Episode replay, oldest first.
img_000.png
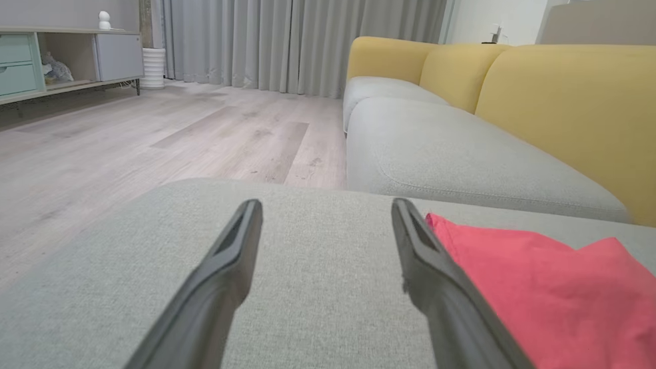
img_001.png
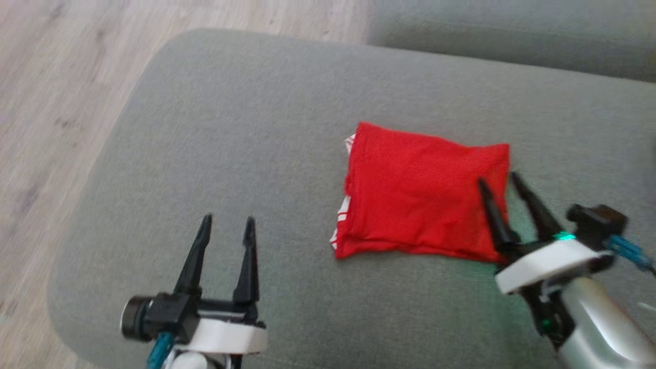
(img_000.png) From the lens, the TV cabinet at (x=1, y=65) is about 149cm away.
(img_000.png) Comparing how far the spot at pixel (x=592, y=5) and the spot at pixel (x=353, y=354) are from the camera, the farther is the spot at pixel (x=592, y=5).
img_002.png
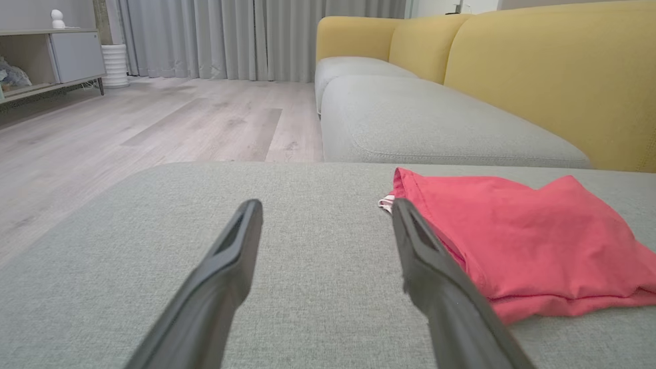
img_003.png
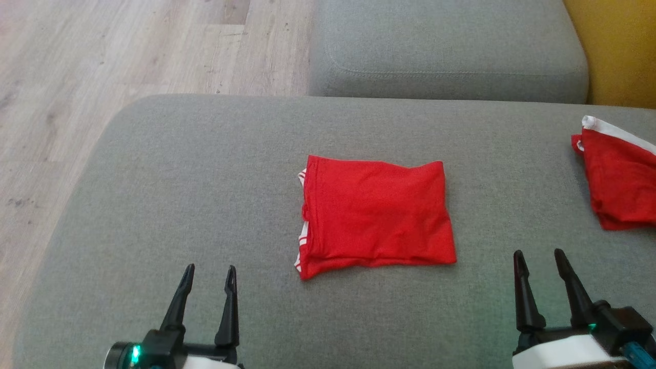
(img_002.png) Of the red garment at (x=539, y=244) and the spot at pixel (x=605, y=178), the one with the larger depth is the spot at pixel (x=605, y=178).
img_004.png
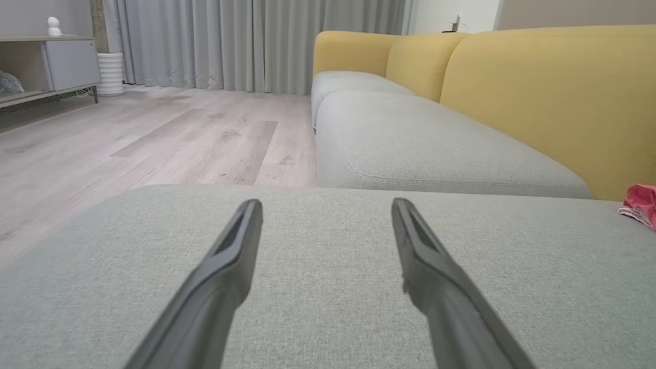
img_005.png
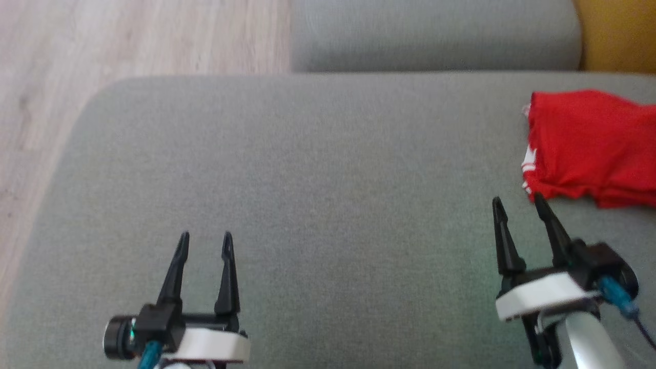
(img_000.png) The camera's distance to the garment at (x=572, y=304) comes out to 24cm.
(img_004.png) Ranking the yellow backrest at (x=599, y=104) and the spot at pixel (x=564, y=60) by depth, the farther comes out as the spot at pixel (x=564, y=60).
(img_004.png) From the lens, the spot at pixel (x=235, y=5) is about 326cm away.
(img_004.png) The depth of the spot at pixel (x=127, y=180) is 129cm.
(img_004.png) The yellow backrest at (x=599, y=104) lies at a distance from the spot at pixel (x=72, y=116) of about 273cm.
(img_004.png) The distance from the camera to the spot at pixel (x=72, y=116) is 213cm.
